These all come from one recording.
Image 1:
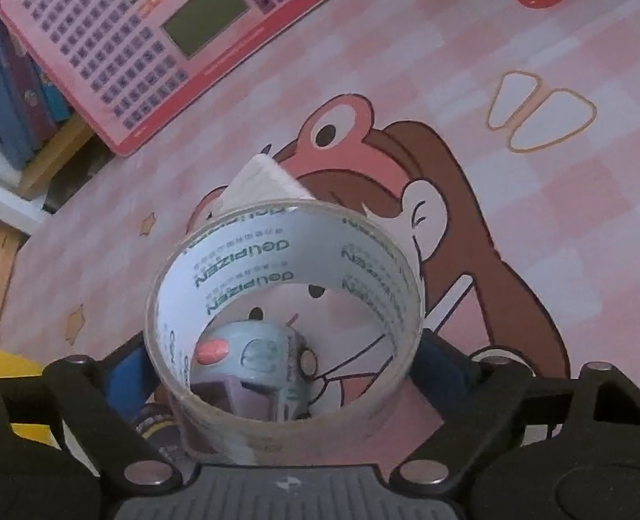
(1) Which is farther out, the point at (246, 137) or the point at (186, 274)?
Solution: The point at (246, 137) is deeper.
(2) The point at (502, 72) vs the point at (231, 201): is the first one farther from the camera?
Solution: no
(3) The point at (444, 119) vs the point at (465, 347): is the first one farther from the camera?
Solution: yes
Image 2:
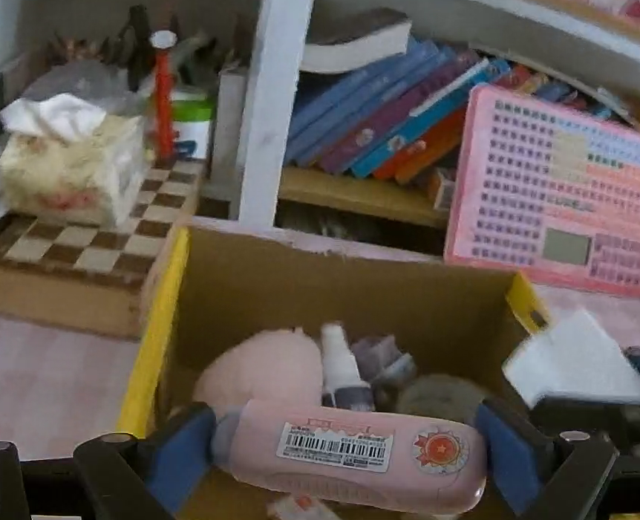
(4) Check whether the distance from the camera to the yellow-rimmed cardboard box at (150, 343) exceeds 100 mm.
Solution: yes
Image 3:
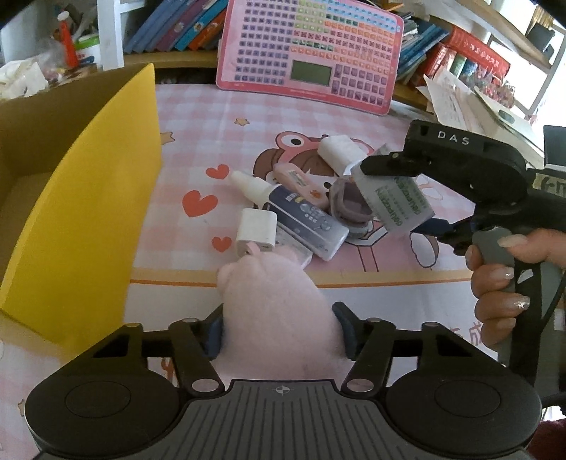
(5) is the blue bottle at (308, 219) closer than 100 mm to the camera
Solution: no
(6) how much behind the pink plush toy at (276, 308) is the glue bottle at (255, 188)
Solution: Roughly 112 mm farther from the camera.
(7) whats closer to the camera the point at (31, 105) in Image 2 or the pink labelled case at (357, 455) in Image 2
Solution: I'd say the pink labelled case at (357, 455) in Image 2.
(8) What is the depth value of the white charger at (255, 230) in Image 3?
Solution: 182 mm.
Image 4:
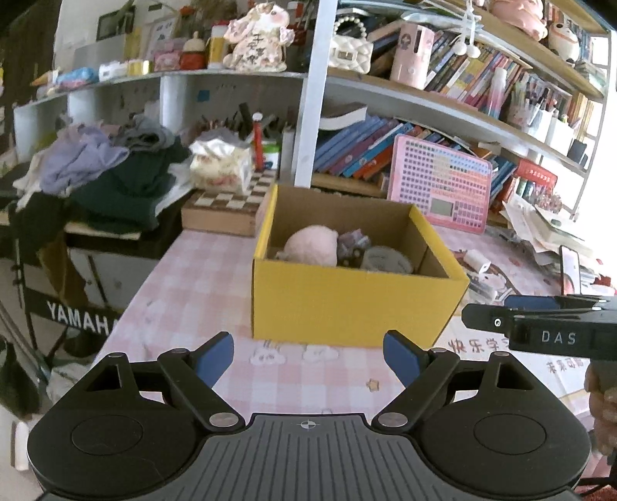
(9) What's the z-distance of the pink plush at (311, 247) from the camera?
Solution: The depth is 401 mm.
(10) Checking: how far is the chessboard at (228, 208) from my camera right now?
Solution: Estimated at 507 mm.
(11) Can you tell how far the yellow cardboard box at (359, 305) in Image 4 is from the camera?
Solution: It's 304 mm away.
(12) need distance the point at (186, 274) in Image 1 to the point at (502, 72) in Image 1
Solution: Looks like 165 mm.
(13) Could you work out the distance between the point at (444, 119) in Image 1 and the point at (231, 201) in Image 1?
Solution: About 111 mm, straight-line.
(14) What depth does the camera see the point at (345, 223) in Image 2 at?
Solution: 701 mm from the camera.
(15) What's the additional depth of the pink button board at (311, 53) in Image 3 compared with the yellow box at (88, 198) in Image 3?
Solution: About 246 mm.
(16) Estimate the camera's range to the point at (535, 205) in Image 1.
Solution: It's 161 mm away.
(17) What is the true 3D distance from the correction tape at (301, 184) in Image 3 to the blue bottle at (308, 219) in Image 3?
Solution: About 56 mm.
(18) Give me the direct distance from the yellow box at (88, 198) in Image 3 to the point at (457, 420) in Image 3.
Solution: Around 178 mm.
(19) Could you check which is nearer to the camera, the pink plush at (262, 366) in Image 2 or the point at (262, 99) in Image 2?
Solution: Pretty sure it's the pink plush at (262, 366) in Image 2.
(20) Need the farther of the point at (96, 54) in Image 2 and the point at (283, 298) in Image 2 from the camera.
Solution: The point at (96, 54) in Image 2 is farther.
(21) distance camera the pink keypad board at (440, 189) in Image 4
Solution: 695 mm.
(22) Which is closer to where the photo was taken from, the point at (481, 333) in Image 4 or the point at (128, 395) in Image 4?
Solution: It's the point at (128, 395) in Image 4.
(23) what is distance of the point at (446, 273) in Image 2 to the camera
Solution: Somewhere near 372 mm.
